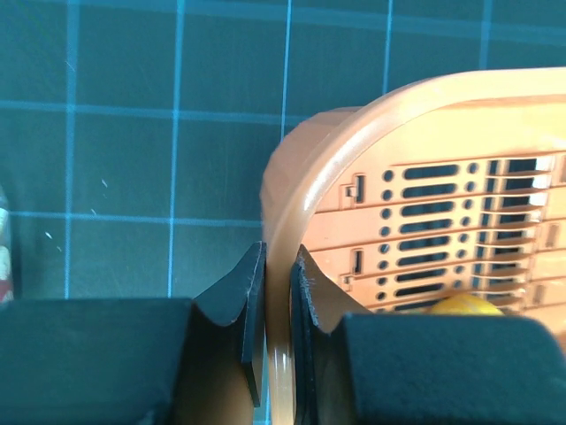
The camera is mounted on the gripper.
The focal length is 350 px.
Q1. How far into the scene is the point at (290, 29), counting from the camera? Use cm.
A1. Close to 34.9 centimetres.

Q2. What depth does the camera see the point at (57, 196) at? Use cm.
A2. The point at (57, 196) sits about 34.5 centimetres away.

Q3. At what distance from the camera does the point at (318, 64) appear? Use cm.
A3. It's 35.3 centimetres away.

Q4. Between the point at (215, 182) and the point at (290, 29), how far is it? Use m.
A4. About 0.173 metres apart.

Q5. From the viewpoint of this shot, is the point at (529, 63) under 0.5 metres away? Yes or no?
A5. yes

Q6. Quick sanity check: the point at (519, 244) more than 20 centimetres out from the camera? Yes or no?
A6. yes

